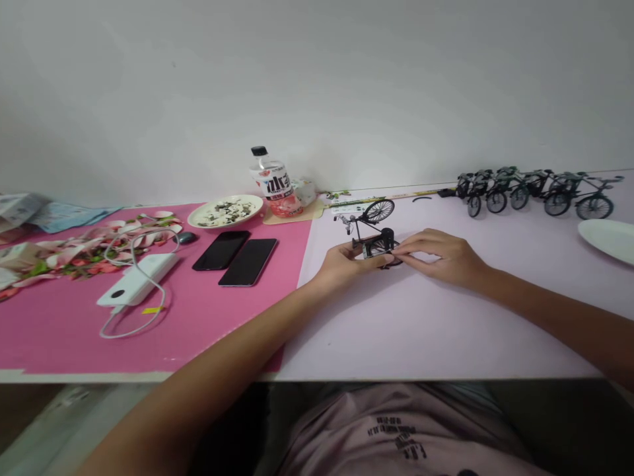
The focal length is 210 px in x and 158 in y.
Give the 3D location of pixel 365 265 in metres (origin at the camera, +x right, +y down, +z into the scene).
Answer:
(0.072, 0.054, 0.300)

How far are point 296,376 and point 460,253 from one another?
0.30 m

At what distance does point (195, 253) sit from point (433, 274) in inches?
20.84

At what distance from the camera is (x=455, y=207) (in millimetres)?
500

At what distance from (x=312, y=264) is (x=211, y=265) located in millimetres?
226

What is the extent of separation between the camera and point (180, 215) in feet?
2.62

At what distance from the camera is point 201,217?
0.63 metres

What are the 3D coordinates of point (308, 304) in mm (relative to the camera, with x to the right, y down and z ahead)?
(-10, 122, 293)

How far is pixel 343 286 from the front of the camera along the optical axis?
305 millimetres

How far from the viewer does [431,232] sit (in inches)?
11.38

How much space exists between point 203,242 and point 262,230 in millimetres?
152

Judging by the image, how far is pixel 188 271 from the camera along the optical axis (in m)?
0.50

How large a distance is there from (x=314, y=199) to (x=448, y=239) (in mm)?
465

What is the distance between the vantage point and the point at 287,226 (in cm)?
58.0

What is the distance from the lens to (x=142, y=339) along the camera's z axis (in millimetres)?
387

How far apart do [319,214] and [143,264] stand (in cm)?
41.5

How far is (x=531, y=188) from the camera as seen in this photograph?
454mm

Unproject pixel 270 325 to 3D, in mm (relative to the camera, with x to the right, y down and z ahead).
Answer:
(-59, 152, 284)
